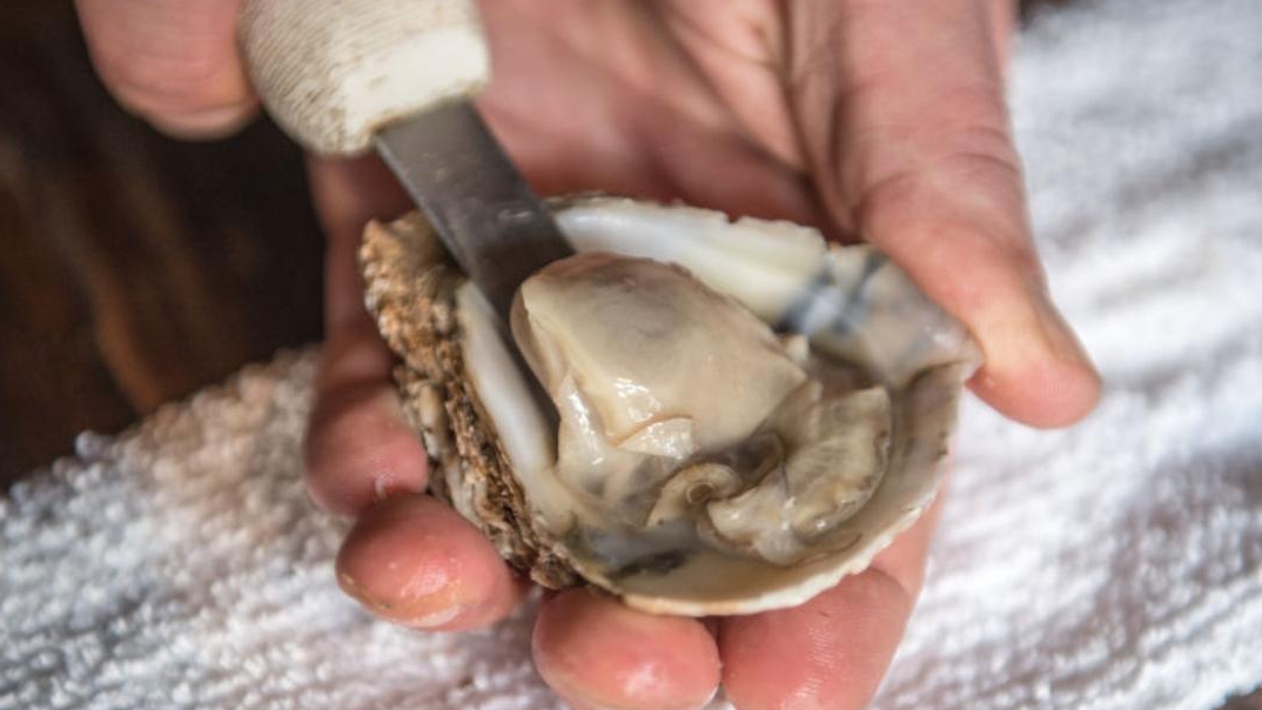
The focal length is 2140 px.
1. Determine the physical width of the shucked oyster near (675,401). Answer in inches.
1.8 inches
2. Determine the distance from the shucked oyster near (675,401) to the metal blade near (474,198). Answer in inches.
1.5 inches
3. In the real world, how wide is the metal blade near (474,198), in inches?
0.5 inches
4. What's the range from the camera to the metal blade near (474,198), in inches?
10.4 inches
